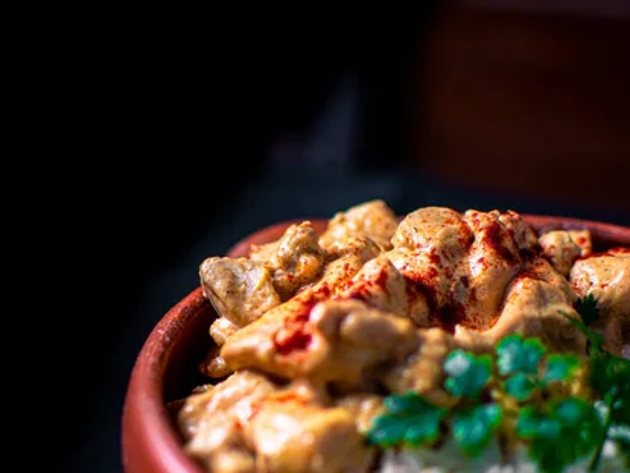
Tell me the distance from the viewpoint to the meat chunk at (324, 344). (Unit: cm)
Maybe 32.1 centimetres.
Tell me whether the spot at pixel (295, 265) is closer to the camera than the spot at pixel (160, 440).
no
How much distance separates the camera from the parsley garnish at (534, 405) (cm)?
Roughly 32.6 centimetres from the viewpoint.
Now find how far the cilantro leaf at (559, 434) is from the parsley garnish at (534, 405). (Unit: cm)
2.0 centimetres or so.
